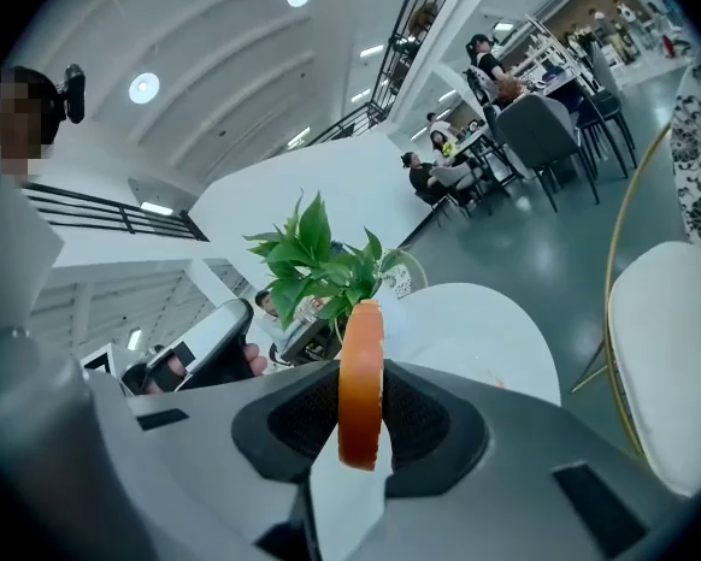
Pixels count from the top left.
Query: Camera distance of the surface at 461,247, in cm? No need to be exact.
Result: 166 cm.
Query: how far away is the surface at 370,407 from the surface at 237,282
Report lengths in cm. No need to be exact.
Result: 579 cm.
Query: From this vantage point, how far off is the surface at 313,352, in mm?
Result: 2251 mm.
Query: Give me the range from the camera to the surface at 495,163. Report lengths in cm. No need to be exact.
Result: 233 cm.
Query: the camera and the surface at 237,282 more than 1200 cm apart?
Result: No.
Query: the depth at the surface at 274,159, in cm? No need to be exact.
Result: 279 cm.
